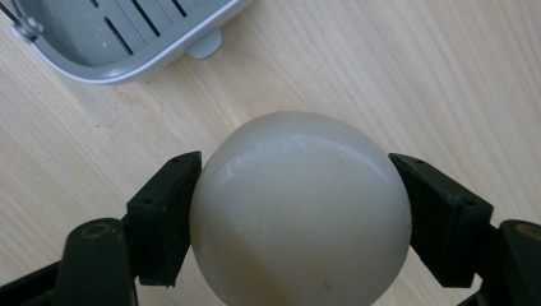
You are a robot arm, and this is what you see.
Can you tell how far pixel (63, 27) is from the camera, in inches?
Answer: 5.4 inches
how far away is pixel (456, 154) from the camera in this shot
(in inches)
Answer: 8.1 inches
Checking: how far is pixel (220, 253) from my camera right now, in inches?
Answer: 3.0 inches
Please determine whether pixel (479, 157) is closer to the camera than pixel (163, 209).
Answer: No
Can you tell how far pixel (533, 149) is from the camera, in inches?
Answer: 8.3 inches
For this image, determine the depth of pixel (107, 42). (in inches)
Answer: 5.5 inches
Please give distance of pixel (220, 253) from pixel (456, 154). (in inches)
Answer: 7.9 inches
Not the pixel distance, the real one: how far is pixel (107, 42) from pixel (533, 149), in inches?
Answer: 11.7 inches
